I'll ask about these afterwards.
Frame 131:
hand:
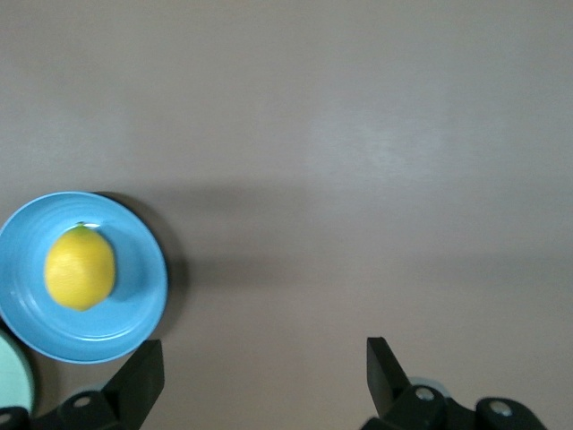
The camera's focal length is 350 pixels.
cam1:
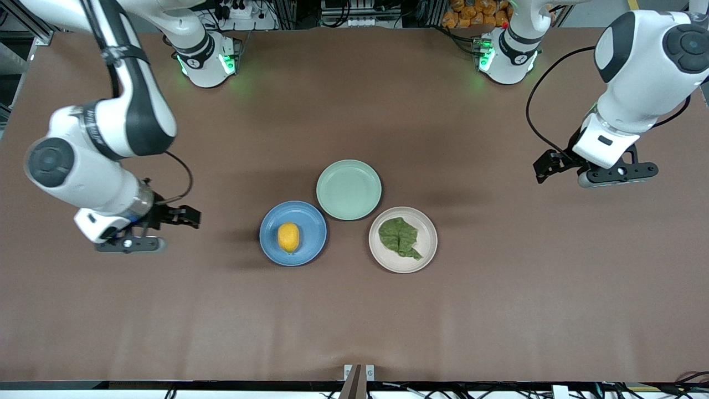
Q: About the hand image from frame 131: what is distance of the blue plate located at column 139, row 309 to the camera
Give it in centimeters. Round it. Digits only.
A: 40
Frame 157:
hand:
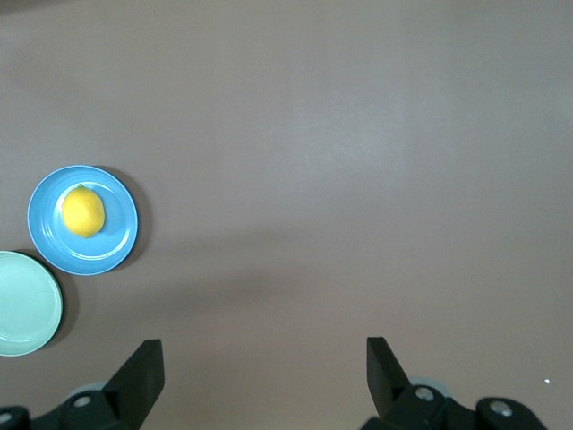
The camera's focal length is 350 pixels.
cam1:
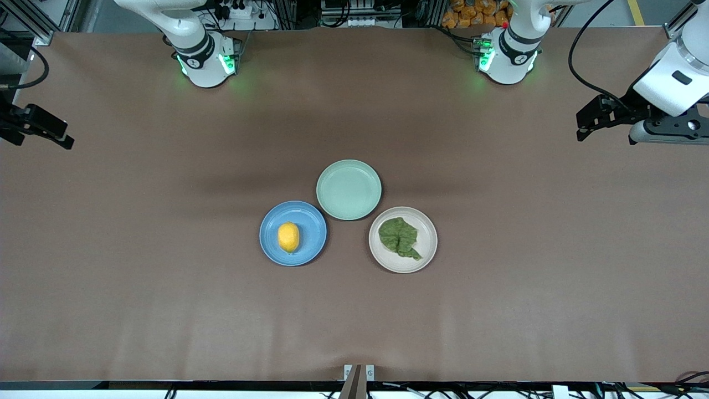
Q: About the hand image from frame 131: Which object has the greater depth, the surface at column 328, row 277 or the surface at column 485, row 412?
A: surface at column 328, row 277
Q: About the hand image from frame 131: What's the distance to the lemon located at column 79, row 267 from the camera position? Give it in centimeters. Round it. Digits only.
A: 34
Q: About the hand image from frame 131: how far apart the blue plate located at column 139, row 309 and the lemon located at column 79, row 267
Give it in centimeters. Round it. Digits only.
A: 9
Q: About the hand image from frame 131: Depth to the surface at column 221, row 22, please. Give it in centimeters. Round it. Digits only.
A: 36
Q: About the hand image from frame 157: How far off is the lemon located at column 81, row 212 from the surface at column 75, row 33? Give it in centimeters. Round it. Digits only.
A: 32
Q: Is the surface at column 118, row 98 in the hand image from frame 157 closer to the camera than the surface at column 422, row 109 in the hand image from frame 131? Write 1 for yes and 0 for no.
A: 0
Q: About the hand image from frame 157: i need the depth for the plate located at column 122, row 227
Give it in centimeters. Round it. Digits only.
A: 63
